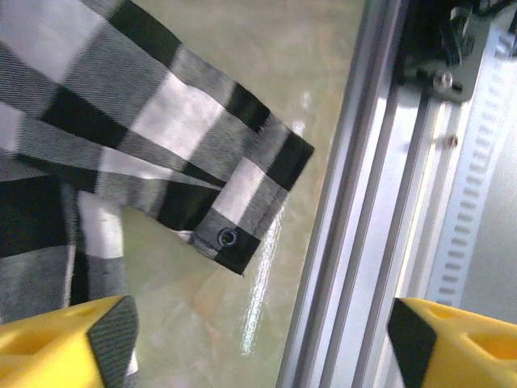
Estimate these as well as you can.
Would the metal rail near (363, 201) be cut away before the middle if you cropped the photo bit by bit from its right side?
Answer:
yes
If a cursor that belongs on the metal rail near (363, 201) sat on the sleeve cuff near (242, 211) instead, which way would it be off, right or left?
Answer:
left
